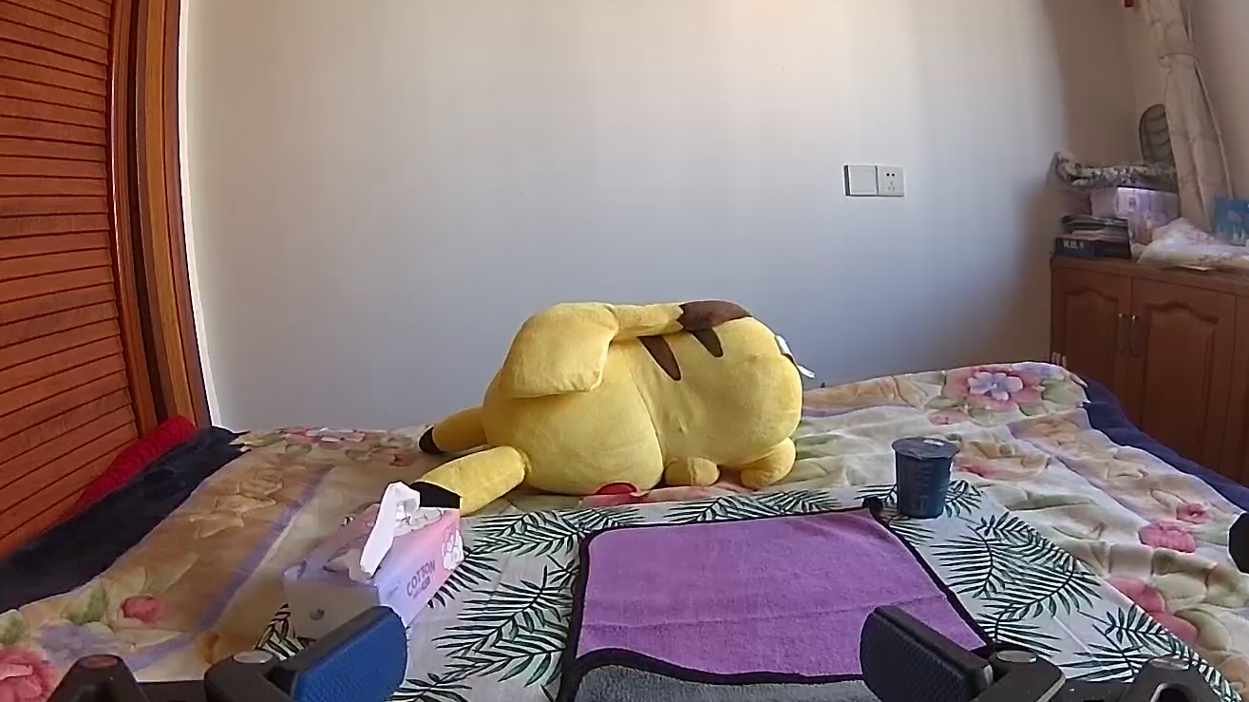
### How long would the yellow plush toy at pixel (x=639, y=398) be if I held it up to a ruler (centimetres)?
Approx. 38.1 cm.

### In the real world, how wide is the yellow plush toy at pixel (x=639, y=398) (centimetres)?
Approx. 21.1 cm.

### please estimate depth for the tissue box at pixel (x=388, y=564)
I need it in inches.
Approx. 19.3 in.

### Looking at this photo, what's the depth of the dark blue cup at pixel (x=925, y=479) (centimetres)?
Approx. 64.1 cm.

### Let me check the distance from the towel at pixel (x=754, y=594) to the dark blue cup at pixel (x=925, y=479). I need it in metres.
Approx. 0.234 m.

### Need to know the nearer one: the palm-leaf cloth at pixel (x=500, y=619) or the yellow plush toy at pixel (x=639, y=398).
The palm-leaf cloth.

